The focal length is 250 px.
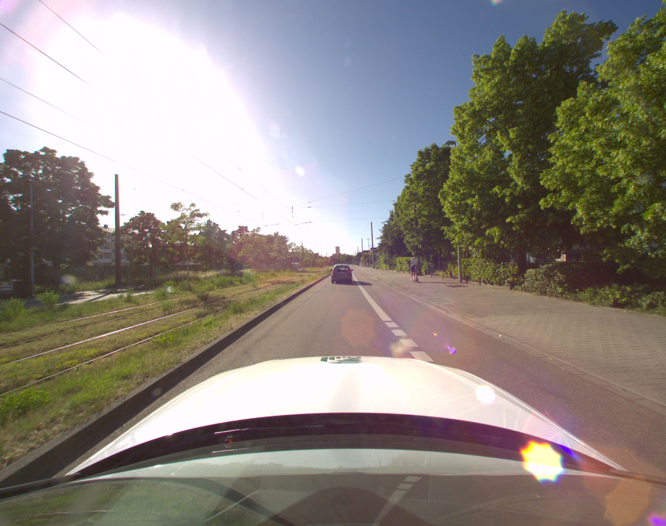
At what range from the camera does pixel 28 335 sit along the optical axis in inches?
250

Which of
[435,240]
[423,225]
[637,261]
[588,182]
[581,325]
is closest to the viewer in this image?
[581,325]

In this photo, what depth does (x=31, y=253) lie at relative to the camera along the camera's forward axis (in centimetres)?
2216

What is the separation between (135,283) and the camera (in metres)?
28.7

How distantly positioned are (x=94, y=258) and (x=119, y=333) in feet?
87.4

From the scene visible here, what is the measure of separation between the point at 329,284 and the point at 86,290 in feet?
76.5

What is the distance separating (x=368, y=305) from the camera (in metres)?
8.81

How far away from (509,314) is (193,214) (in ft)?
62.2

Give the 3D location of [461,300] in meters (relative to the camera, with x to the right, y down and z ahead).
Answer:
(4.39, 1.35, 8.84)

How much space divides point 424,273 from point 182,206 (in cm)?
2026

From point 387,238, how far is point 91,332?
120ft

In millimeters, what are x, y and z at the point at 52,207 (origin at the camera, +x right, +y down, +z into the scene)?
(-24086, -4469, 21011)

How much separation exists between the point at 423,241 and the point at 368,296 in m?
9.74

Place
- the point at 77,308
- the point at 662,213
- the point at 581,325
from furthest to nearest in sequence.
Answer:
the point at 77,308
the point at 581,325
the point at 662,213

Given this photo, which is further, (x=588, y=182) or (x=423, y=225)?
(x=423, y=225)

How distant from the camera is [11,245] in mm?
18714

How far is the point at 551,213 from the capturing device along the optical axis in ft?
26.8

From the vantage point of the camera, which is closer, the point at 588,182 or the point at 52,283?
the point at 588,182

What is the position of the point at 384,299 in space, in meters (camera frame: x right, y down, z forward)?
(1.97, 1.56, 10.41)

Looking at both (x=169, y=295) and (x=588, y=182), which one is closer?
(x=588, y=182)

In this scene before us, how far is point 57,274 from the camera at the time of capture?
2316 cm

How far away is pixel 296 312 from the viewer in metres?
7.83

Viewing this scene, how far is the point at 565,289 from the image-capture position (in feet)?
28.0
